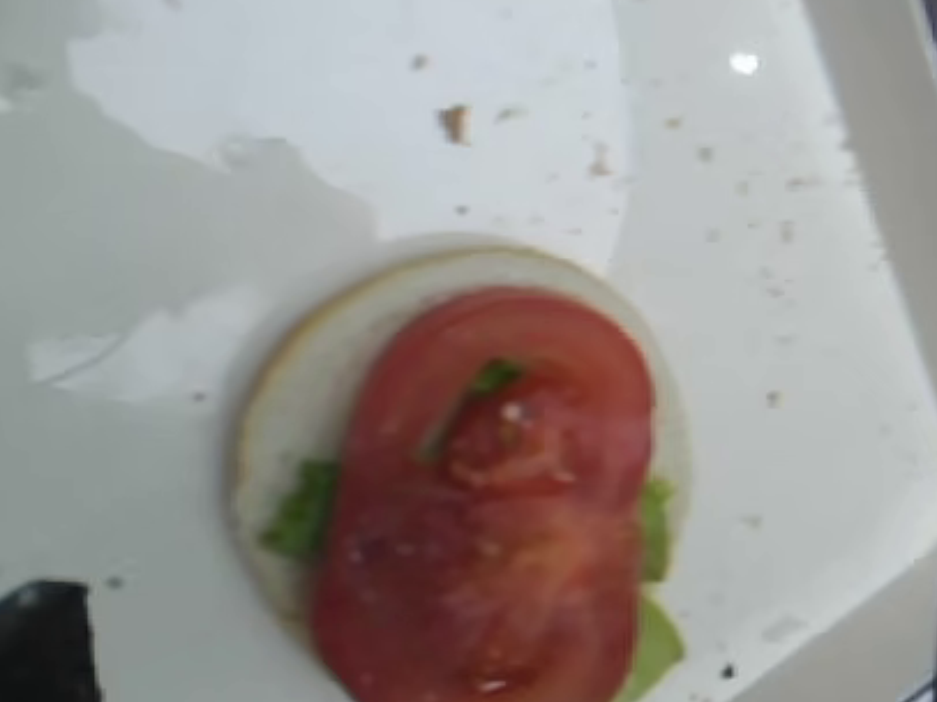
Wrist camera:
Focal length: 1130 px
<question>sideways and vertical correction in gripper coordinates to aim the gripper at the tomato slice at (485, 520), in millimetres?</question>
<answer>left: 5 millimetres; down: 25 millimetres</answer>
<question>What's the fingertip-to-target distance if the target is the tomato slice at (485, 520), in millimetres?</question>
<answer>around 83 millimetres</answer>
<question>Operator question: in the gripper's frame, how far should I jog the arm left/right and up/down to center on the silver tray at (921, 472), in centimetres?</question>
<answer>right: 10.4 centimetres; down: 5.1 centimetres</answer>
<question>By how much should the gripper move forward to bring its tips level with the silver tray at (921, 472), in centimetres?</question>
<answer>around 15.4 centimetres</answer>
